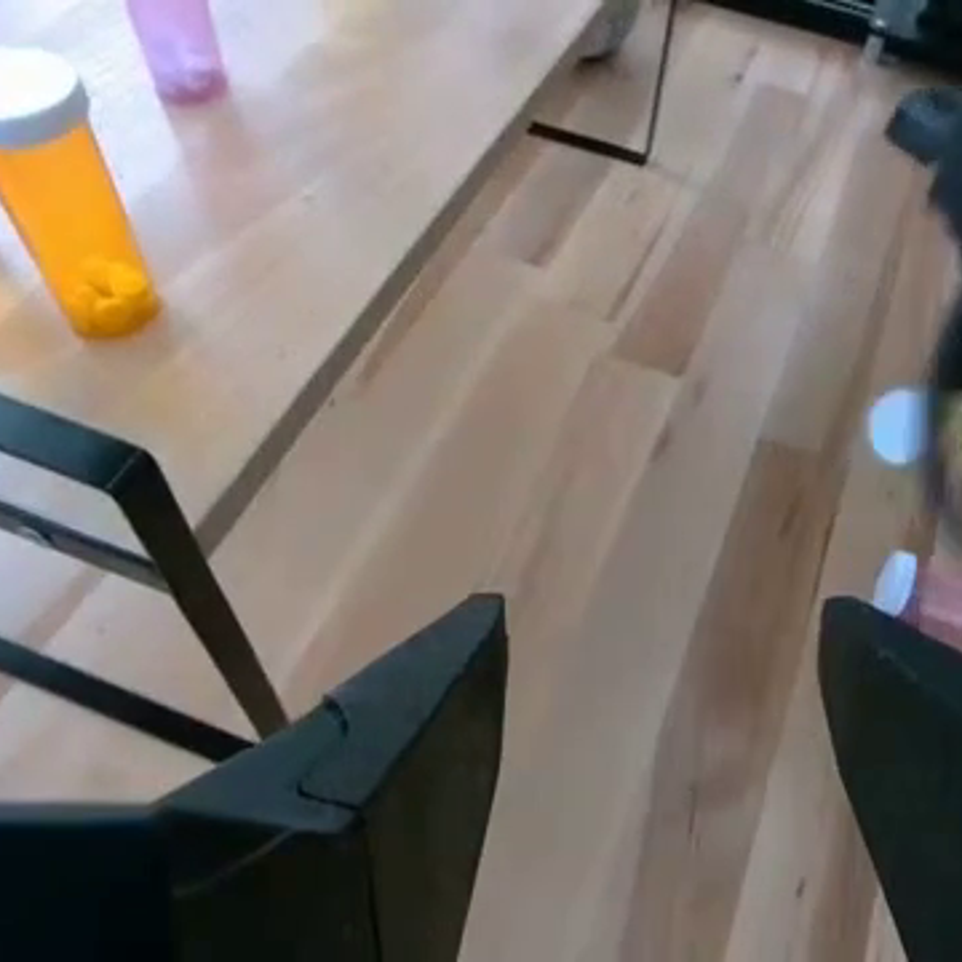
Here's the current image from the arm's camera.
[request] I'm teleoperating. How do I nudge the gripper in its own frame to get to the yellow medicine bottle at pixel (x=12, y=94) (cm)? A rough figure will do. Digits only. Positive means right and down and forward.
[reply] -13, -7, 9
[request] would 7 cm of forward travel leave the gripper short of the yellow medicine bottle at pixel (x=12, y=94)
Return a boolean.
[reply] True
